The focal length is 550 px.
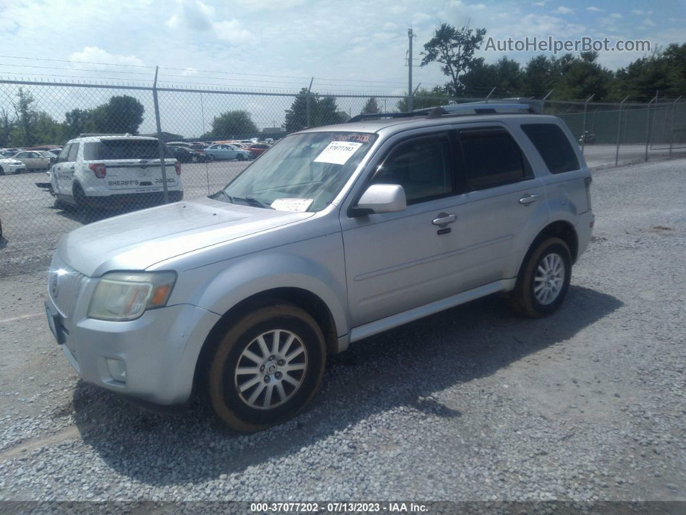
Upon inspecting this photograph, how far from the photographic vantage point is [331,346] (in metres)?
3.80

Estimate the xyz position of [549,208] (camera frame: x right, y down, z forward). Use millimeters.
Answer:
(1887, -450, 4996)

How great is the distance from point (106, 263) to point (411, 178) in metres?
2.24

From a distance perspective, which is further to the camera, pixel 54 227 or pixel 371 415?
pixel 54 227

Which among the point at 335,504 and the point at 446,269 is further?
the point at 446,269

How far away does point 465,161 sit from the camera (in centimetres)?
452

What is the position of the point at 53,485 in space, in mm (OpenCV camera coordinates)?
(-1575, 1239, 2969)

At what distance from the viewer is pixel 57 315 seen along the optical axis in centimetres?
346

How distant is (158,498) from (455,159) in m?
3.22

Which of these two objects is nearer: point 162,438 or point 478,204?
point 162,438

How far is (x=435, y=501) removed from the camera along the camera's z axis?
276 cm

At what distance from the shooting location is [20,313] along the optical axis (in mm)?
5649

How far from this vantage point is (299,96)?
9.09 meters

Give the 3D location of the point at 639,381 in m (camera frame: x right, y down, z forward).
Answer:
(2.14, 0.90, 3.94)

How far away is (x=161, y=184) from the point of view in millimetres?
9375

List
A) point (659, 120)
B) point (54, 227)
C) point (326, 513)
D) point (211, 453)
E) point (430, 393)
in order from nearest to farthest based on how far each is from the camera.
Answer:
point (326, 513) < point (211, 453) < point (430, 393) < point (54, 227) < point (659, 120)

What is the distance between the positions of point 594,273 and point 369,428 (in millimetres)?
4436

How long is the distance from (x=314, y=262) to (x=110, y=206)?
6.99 meters

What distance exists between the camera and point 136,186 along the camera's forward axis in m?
9.27

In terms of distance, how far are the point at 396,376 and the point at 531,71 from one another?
65395 millimetres

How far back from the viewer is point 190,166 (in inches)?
355

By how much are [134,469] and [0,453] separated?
91 centimetres

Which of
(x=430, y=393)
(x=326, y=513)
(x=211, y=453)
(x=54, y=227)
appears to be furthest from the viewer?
(x=54, y=227)
